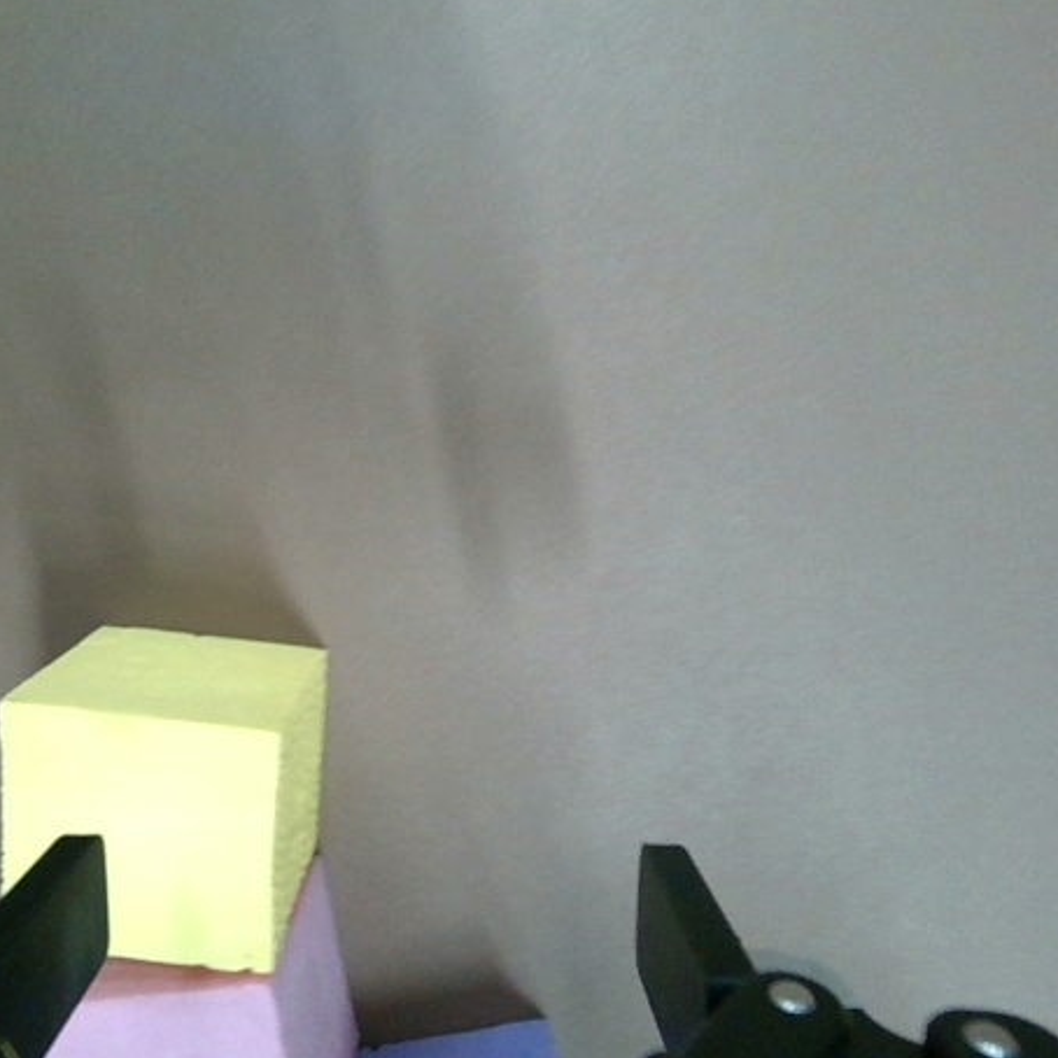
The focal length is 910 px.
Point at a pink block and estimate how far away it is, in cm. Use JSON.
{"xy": [157, 1028], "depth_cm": 20.8}
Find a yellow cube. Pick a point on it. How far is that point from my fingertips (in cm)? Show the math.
Where the fingertips would meet: pixel (374, 889), depth ≈ 16.4 cm
Yellow cube: pixel (161, 742), depth ≈ 19.3 cm
Forward = object depth - fingertip depth = 19.3 - 16.4 = 2.9 cm
Right of the fingertips ≈ -4.7 cm
Down from the fingertips ≈ -2.1 cm
Total distance = sqrt(forward^2 + right^2 + down^2) = sqrt(2.9^2 + (-4.7)^2 + (-2.1)^2) = 5.9 cm
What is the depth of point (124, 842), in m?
0.198
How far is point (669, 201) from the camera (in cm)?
22.1
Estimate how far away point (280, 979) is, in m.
0.213
